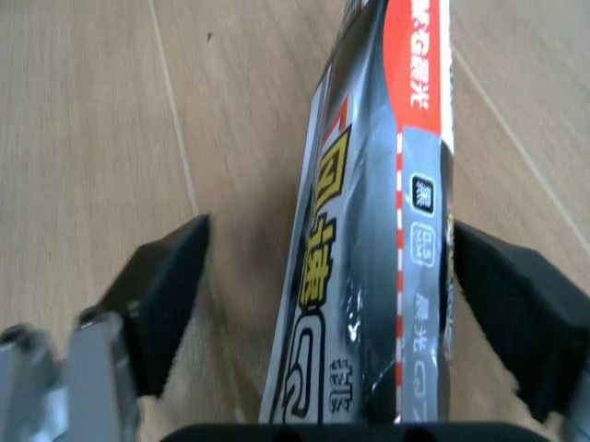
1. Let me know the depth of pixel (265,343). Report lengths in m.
0.182m.
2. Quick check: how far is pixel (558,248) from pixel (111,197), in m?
0.295m.
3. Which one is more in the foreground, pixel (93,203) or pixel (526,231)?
Pixel (526,231).
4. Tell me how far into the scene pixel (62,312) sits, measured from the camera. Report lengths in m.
0.201m.
